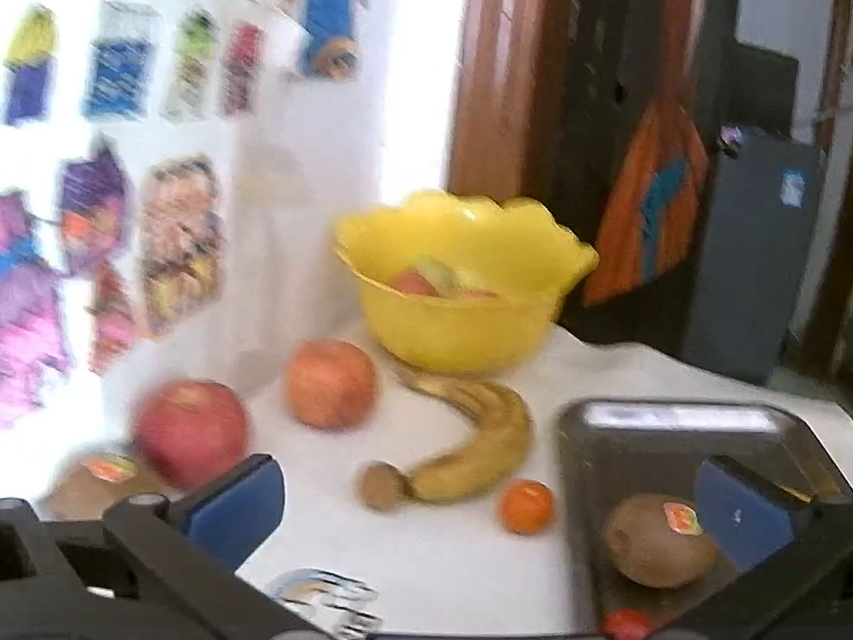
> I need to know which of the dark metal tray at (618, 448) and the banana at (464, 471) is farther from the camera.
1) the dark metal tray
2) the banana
1)
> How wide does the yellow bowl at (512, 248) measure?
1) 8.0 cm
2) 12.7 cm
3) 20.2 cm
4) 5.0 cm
3)
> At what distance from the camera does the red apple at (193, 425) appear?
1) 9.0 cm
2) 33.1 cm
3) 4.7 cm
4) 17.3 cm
2)
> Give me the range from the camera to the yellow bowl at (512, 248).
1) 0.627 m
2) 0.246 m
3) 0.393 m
1)
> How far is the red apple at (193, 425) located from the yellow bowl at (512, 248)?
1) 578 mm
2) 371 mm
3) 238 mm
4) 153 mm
2)
